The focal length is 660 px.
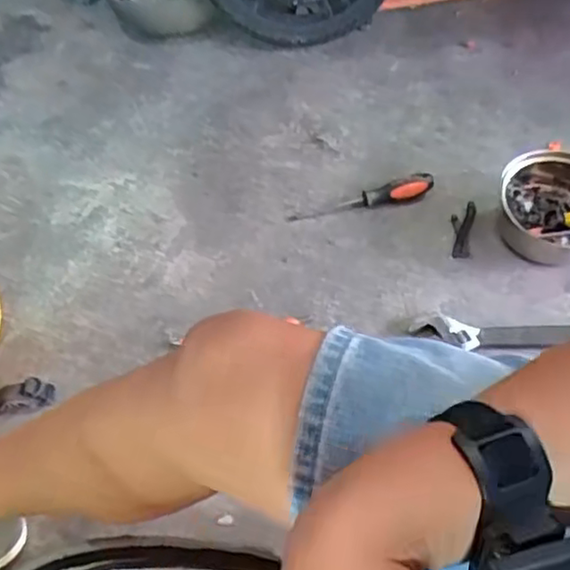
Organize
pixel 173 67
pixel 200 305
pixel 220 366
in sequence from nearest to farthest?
pixel 220 366 → pixel 200 305 → pixel 173 67

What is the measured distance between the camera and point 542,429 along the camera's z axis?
295 millimetres

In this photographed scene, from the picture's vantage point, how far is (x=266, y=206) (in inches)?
40.06

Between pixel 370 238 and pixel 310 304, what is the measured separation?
15.3 cm

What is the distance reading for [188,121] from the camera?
1.146 metres

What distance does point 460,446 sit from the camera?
28.3cm

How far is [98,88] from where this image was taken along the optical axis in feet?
3.934

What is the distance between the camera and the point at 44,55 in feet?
4.019

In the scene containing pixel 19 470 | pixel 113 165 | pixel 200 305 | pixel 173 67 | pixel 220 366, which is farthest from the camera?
pixel 173 67

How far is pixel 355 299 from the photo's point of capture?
3.008 feet

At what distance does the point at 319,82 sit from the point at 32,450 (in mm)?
885

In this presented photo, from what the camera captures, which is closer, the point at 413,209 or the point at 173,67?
the point at 413,209

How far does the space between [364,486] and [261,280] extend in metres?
0.691

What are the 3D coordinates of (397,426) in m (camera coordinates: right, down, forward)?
(0.064, 0.081, 0.375)

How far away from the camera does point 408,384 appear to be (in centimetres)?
39.2

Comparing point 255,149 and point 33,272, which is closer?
point 33,272

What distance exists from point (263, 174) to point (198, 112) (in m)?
0.204

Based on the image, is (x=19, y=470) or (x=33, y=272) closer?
(x=19, y=470)

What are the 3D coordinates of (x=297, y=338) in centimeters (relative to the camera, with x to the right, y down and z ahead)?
(0.8, 3.4, 42.1)

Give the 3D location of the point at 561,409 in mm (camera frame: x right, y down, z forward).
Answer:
(126, 57, 300)

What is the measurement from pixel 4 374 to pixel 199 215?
1.177ft

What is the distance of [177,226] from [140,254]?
0.234 ft

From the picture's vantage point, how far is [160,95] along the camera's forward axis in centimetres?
118.1
